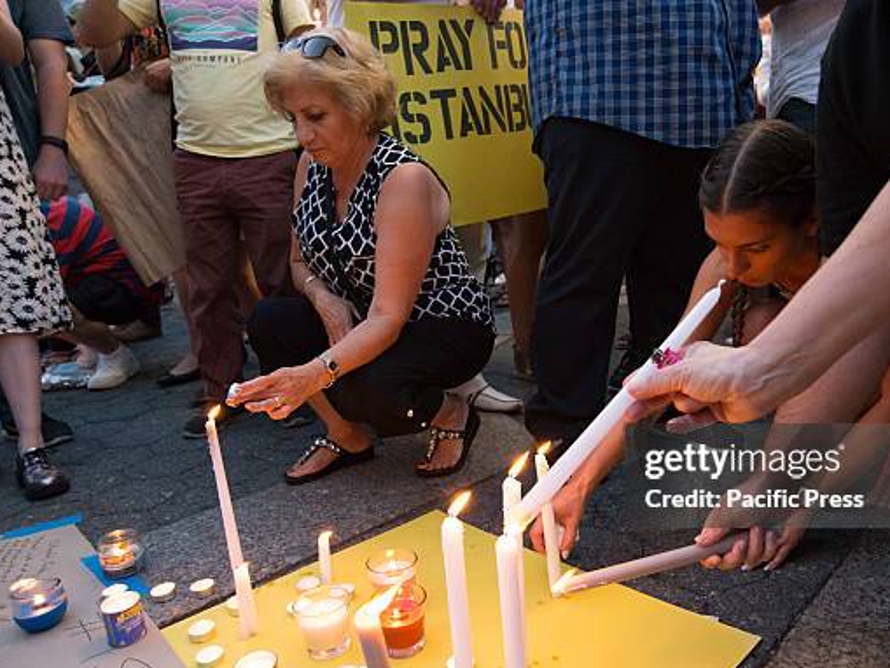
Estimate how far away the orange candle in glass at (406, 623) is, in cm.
147.7
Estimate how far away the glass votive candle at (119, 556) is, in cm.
186.6
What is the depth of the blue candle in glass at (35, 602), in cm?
163.4
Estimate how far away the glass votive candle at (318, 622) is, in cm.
148.9
